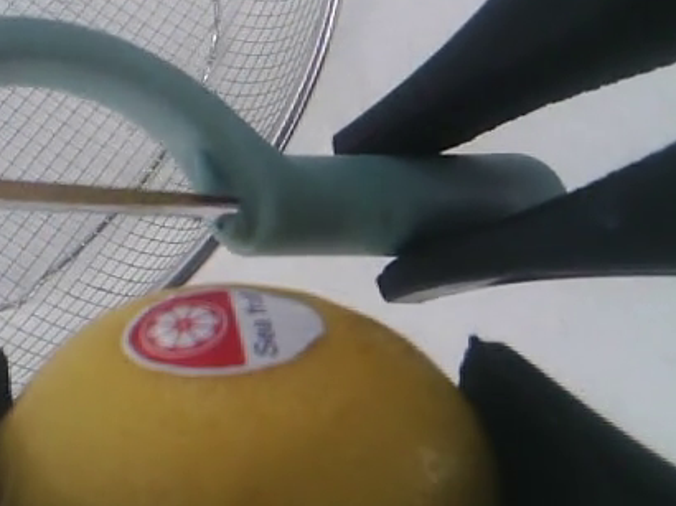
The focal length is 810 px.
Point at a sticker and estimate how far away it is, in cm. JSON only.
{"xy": [225, 330], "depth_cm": 10.0}
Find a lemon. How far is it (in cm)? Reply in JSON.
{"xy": [233, 449], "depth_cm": 8.3}
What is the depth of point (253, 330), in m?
0.10
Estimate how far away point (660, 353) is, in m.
0.32
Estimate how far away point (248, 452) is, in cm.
8.3
